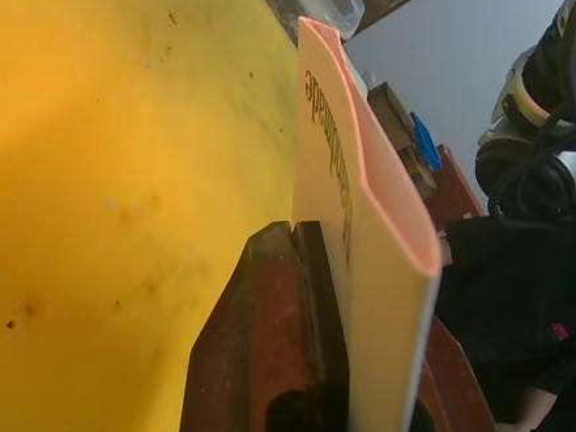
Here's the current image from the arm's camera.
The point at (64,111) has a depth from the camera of 16.2 cm.
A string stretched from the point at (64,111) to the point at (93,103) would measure 1.5 cm.
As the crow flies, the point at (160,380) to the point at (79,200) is 5.8 cm.
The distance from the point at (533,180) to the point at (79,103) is 25.7 cm.
